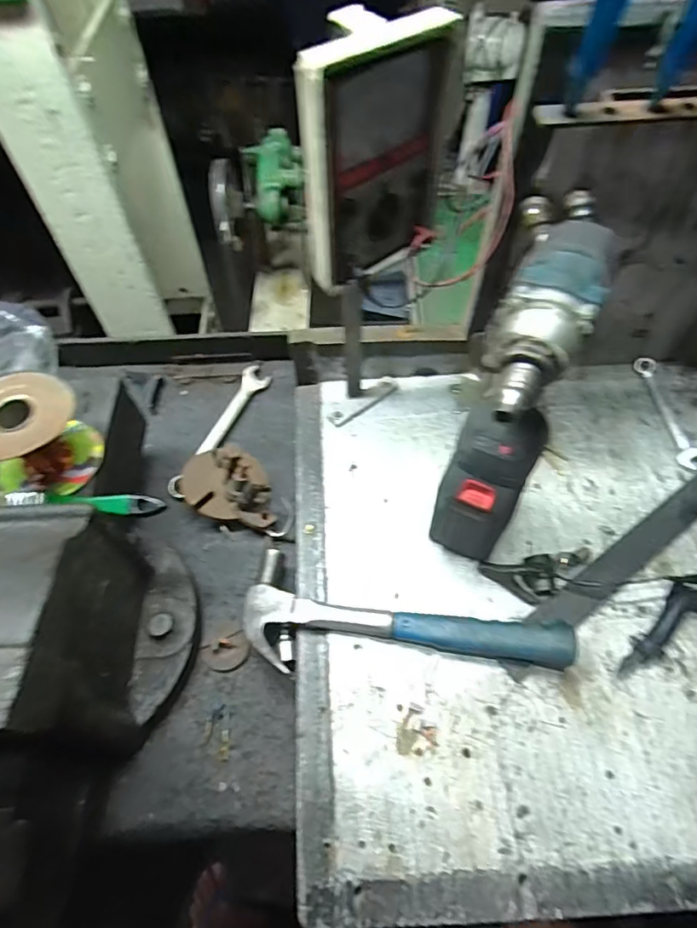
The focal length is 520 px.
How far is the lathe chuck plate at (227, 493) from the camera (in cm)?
63.0
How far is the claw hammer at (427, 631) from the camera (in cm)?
52.1
